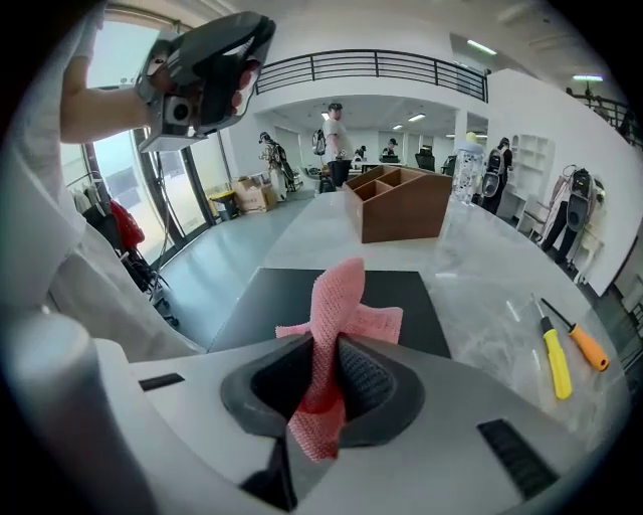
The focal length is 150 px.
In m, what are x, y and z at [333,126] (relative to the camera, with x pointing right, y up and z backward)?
(0.122, 1.764, -1.646)

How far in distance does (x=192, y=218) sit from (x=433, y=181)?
120.27 inches

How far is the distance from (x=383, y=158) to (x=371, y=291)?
2290 millimetres

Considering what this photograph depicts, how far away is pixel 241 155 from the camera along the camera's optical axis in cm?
261.2

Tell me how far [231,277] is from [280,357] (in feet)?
4.80

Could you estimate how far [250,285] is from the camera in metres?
0.18

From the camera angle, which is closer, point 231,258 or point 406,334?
point 406,334

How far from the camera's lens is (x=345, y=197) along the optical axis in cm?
37.2

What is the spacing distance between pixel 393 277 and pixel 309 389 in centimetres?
14.6

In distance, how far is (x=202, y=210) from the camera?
217.2 centimetres

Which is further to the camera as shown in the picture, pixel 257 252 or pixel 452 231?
pixel 257 252

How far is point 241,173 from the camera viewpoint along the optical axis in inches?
106.15

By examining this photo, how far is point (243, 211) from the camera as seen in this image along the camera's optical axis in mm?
2660

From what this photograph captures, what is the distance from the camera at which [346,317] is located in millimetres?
100

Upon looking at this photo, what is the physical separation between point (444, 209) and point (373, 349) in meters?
0.27

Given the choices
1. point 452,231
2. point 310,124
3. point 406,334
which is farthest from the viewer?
point 310,124

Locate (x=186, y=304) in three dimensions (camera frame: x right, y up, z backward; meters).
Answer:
(-1.187, -0.395, -1.014)

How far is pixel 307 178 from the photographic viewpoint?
1.57m

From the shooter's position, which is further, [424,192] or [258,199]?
[258,199]

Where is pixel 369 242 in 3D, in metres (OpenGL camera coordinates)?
(0.078, 0.027, -0.256)

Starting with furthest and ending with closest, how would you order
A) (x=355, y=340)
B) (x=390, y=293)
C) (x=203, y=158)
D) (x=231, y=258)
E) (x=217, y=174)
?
(x=217, y=174) → (x=203, y=158) → (x=231, y=258) → (x=390, y=293) → (x=355, y=340)

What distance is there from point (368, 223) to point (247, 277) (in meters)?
1.28

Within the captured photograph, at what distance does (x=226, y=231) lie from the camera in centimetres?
210.8
